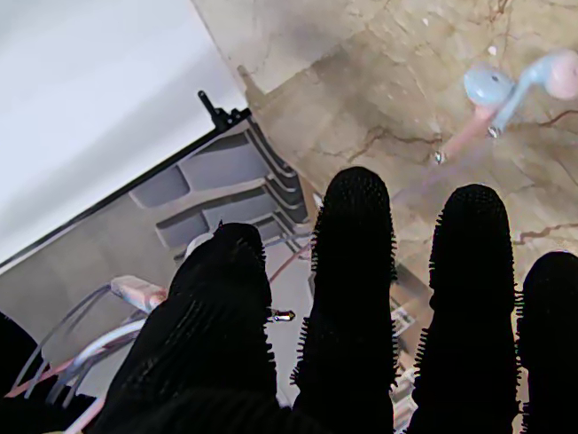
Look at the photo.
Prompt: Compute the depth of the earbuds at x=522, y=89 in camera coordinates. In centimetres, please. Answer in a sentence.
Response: The camera sees the earbuds at x=522, y=89 at a depth of 22.8 cm.

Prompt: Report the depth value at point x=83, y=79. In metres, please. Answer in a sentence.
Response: The camera is separated from point x=83, y=79 by 1.443 m.

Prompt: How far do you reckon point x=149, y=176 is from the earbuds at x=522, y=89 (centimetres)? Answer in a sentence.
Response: The 3D distance between point x=149, y=176 and the earbuds at x=522, y=89 comes to 83.3 cm.

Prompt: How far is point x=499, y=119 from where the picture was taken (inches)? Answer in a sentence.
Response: The z-distance from the camera to point x=499, y=119 is 10.1 in.

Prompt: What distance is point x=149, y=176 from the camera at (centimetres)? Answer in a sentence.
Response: Relative to the camera, point x=149, y=176 sits at a depth of 96.9 cm.

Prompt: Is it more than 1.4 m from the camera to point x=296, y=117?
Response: Nope.

